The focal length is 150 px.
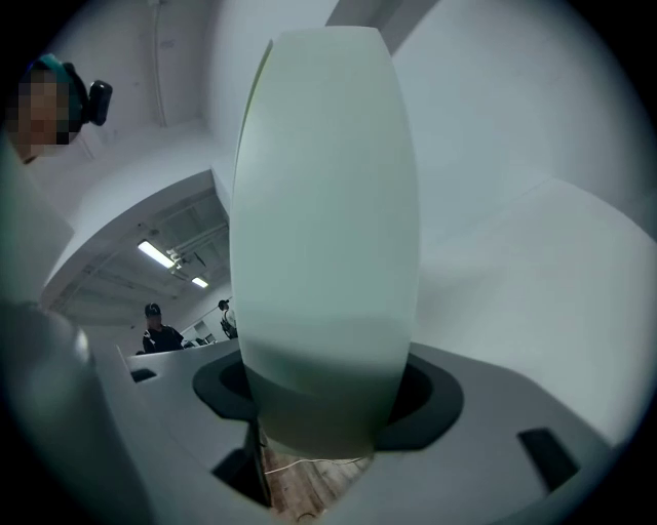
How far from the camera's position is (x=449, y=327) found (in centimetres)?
56.8

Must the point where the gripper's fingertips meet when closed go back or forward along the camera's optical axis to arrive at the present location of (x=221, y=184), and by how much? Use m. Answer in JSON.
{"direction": "forward", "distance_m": 0.840}

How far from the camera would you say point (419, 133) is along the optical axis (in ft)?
1.18

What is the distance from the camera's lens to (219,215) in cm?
277.7

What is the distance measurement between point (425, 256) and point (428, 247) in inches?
1.75

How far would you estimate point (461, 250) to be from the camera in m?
0.46

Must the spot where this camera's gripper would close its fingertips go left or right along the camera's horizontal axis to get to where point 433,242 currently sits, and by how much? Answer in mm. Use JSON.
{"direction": "right", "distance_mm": 408}

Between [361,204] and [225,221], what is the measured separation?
368.5 cm

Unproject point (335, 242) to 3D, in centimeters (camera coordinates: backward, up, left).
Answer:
(-5.5, 0.6, -0.2)

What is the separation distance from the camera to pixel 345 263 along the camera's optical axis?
0.06 meters

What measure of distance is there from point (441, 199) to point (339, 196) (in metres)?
0.56

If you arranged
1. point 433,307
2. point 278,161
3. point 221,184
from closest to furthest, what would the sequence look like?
point 278,161 → point 433,307 → point 221,184

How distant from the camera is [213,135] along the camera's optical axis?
1036mm

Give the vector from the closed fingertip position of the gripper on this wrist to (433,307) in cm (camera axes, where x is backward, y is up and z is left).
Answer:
(-52.7, -16.8, -50.5)

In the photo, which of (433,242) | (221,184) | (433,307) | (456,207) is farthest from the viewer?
(221,184)

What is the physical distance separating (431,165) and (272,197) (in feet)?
1.83

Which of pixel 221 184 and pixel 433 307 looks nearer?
pixel 433 307

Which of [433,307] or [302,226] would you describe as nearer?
[302,226]

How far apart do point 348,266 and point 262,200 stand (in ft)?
0.14

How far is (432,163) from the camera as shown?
0.39 metres

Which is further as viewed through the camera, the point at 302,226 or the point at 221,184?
the point at 221,184

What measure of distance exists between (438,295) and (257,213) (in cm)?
77.0

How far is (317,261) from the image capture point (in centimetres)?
5.6

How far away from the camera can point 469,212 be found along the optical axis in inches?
14.98

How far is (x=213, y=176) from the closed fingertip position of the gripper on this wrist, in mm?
1601

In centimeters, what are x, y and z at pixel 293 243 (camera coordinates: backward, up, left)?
(-5.6, 0.6, 1.3)

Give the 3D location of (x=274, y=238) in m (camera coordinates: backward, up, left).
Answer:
(-0.056, 0.008, 0.020)
